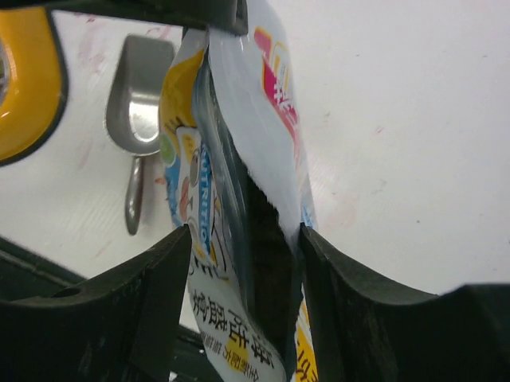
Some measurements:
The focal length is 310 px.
the silver metal scoop @ (146, 57) axial distance ahead of gripper	27.9 centimetres
L/R of the silver metal scoop @ (146, 57) w.r.t. gripper	left
